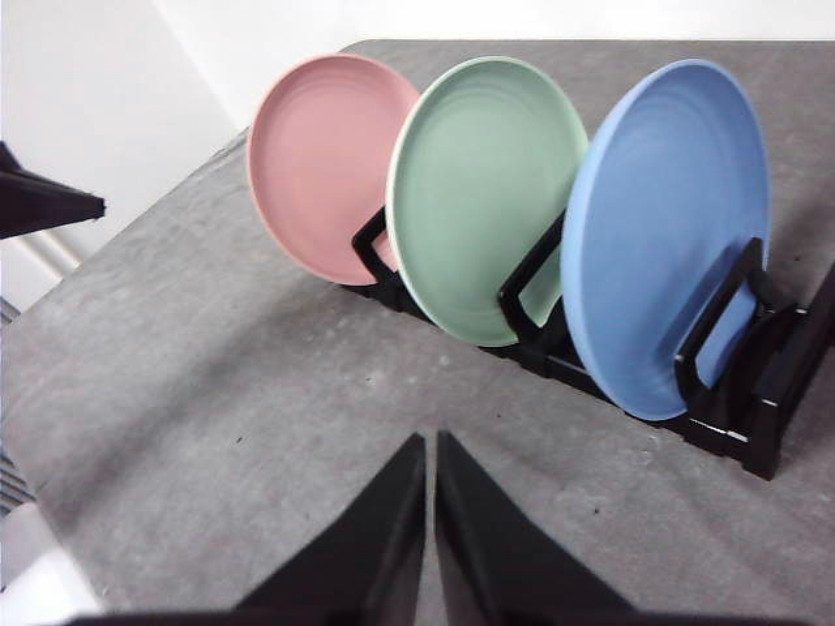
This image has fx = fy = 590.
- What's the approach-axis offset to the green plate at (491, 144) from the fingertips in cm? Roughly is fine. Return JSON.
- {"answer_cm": 33}
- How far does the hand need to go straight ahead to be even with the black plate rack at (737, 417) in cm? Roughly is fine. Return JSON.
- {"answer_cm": 20}
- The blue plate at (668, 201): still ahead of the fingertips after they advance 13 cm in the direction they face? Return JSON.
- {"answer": true}
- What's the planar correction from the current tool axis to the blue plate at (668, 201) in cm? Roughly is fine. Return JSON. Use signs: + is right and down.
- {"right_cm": 14, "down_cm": -1}
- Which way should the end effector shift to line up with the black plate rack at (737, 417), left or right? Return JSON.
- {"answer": "right"}
